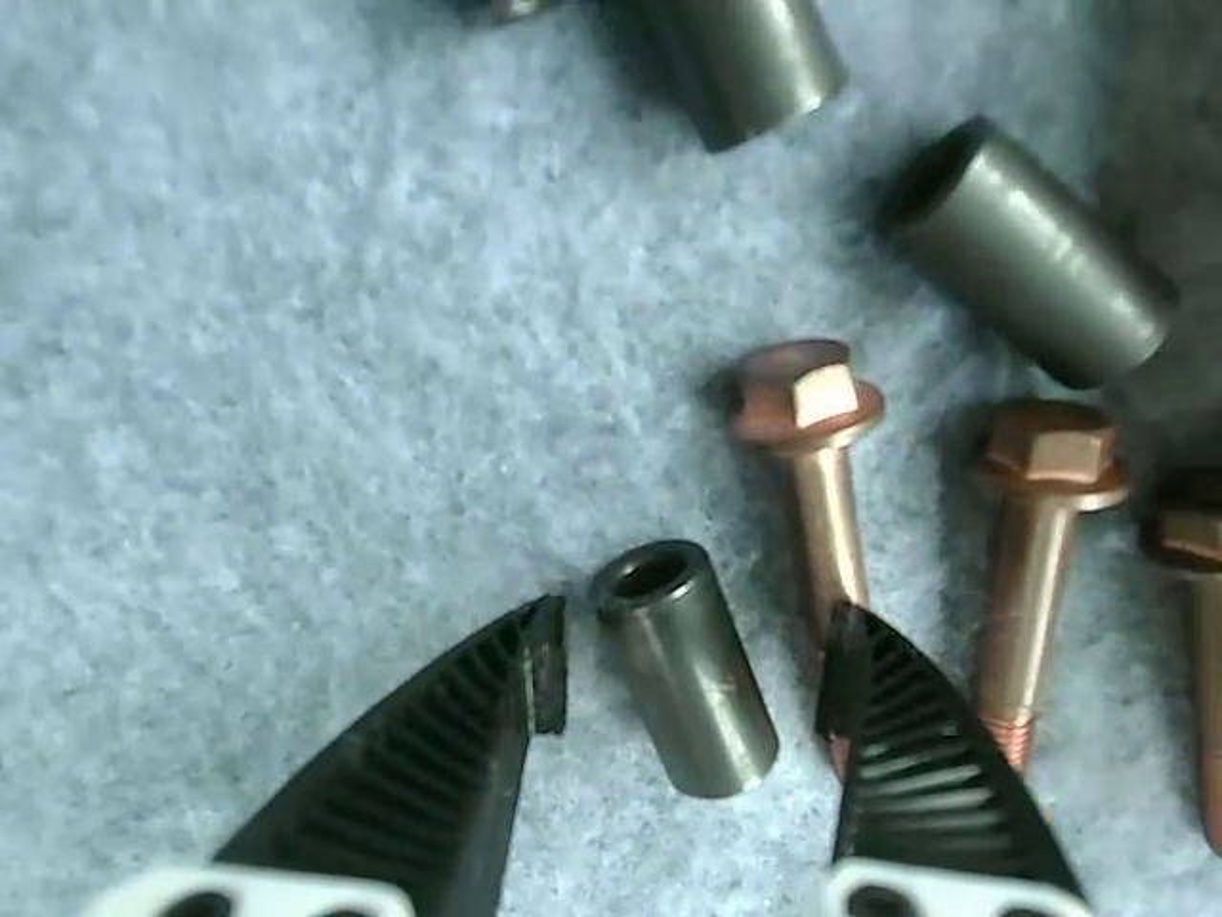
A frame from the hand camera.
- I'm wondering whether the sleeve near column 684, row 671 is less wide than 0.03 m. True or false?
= True
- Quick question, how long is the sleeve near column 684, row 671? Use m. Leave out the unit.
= 0.036
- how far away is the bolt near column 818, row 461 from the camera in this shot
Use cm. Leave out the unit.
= 11.0
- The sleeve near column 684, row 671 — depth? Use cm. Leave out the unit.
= 11.2
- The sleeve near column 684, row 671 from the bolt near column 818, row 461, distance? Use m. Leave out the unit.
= 0.032
